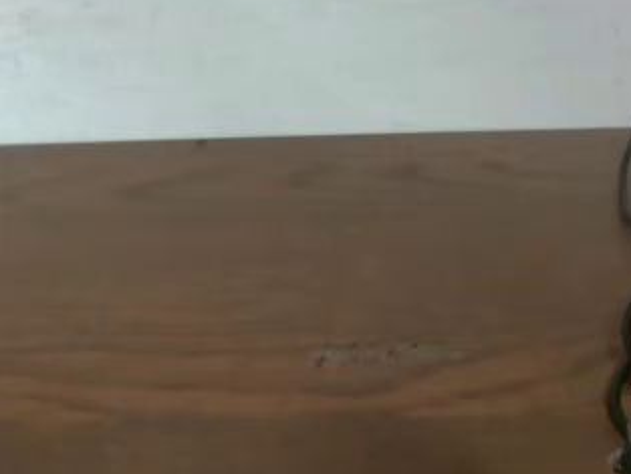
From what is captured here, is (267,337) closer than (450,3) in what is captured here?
Yes

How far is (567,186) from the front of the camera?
0.53 meters

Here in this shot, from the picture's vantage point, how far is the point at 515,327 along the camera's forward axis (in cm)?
38.4

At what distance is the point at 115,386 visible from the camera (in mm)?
345

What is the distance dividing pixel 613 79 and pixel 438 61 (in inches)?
6.38

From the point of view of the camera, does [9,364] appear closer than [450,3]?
Yes

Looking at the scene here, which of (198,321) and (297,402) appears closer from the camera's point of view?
(297,402)

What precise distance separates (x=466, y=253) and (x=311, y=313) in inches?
4.87

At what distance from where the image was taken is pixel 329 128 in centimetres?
62.3

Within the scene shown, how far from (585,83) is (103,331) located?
47.7cm

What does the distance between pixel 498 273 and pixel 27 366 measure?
0.967 ft

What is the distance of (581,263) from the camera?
44.0 cm

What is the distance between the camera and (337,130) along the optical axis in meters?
0.62

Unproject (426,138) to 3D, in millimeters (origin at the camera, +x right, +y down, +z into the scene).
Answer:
(102, -92, 616)

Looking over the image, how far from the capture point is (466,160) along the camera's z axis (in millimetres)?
576

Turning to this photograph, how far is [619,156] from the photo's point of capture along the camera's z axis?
1.900 ft

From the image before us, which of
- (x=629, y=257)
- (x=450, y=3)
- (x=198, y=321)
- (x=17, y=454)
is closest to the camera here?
(x=17, y=454)

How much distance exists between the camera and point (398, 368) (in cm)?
35.6

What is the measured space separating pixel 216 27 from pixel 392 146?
18.9 centimetres

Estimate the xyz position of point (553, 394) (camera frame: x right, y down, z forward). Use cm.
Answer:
(12.1, 8.0, 33.9)

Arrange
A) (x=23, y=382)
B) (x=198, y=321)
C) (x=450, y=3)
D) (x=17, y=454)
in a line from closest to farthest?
(x=17, y=454), (x=23, y=382), (x=198, y=321), (x=450, y=3)

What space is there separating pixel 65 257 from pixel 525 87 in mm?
427

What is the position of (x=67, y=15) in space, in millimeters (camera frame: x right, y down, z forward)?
(-218, -195, 565)
